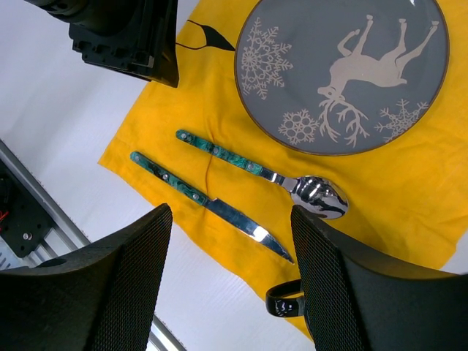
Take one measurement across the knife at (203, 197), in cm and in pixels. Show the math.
True size ~ 22.1 cm
Edge pixels: (132, 152), (286, 250)
Size in the image = sqrt((286 - 132)**2 + (250 - 152)**2) = 183 px
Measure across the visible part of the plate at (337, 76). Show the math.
True size ~ 20.7 cm
Edge pixels: (235, 77), (443, 77)
Size in the image = 443 - 235 = 208 px
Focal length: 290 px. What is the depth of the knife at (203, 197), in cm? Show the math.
Distance = focal length * true size / size in the image = 290 * 22.1 / 183 = 35.0 cm
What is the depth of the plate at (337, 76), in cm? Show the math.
Distance = focal length * true size / size in the image = 290 * 20.7 / 208 = 28.9 cm
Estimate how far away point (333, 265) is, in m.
0.085
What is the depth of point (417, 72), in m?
0.284
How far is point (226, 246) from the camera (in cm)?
32.7
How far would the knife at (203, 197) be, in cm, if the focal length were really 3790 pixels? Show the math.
Distance = focal length * true size / size in the image = 3790 * 22.1 / 183 = 457.7 cm
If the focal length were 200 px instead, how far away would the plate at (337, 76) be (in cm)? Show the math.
Distance = focal length * true size / size in the image = 200 * 20.7 / 208 = 19.9 cm
